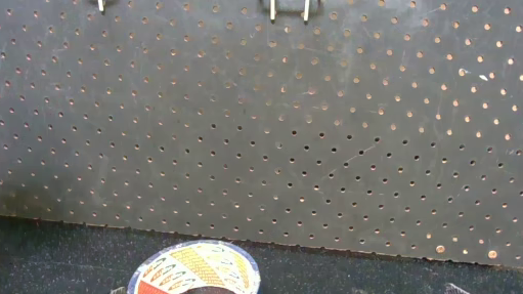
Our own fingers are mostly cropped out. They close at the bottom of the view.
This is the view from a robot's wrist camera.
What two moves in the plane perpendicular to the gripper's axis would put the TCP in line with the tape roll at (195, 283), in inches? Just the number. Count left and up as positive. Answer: (+3.2, -5.5)
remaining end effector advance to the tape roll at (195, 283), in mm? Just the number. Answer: 144
